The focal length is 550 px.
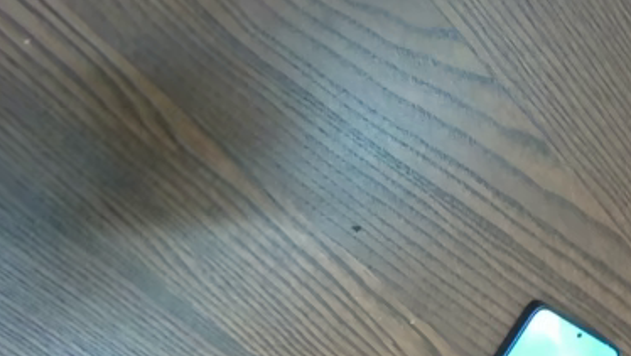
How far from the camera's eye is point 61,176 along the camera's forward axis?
0.845ft

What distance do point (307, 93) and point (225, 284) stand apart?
10.4cm

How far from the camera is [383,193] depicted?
287 mm

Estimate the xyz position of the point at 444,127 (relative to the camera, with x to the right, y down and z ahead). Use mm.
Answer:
(68, -27, 286)

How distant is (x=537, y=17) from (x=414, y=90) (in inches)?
3.07

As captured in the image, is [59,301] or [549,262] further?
[549,262]

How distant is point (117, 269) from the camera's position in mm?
270

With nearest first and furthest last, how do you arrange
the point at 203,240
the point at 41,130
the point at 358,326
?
the point at 41,130, the point at 203,240, the point at 358,326

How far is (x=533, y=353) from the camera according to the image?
31.7cm

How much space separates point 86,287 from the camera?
0.882ft

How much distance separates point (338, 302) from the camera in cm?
29.4

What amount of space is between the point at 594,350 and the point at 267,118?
0.241 metres

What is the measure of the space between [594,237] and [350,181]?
157mm

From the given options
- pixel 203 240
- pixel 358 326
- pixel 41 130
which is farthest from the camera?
pixel 358 326

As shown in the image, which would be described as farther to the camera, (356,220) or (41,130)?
(356,220)

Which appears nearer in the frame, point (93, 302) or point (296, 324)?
point (93, 302)

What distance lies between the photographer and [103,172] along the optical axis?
0.855 feet

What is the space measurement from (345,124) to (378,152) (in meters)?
0.023

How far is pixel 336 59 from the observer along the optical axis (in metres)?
0.269

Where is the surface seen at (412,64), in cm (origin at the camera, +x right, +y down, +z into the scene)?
(4.9, -5.7, 27.7)

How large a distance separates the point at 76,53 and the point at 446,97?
176mm

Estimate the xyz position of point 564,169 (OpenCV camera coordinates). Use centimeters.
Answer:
(14.2, -0.5, 30.4)

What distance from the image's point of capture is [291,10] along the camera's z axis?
0.858ft
